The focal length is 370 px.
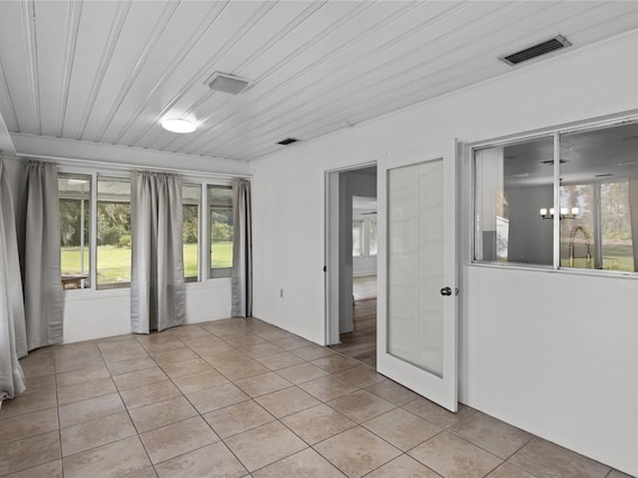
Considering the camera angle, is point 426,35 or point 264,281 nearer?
point 426,35

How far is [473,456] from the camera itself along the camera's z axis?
235 centimetres

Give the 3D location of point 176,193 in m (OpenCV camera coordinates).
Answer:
(-2.12, -0.68, 5.59)

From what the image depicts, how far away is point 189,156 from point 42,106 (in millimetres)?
2338

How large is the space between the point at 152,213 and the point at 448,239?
4.24m

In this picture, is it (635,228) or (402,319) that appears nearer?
(635,228)

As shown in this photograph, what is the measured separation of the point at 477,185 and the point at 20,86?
3879mm

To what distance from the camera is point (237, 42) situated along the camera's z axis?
2.30 meters

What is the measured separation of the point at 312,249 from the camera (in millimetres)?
4822

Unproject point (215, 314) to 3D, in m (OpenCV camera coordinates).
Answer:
(-1.69, 1.24, 6.07)

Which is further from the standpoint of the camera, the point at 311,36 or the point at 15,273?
the point at 15,273

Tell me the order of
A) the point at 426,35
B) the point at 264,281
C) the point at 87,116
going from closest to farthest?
the point at 426,35 < the point at 87,116 < the point at 264,281

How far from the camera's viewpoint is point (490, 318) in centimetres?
286

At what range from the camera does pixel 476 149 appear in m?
3.04

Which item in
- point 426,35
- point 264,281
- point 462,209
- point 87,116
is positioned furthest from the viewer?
point 264,281

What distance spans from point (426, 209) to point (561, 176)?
106 centimetres

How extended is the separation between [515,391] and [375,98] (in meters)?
2.63

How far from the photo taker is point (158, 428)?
2.79 m

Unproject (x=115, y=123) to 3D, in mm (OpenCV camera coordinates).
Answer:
(-2265, -1283, 4187)

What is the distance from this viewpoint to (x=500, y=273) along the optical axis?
2.80 m

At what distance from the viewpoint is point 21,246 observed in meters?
4.67

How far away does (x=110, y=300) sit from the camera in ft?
17.3

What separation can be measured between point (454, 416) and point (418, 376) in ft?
1.54
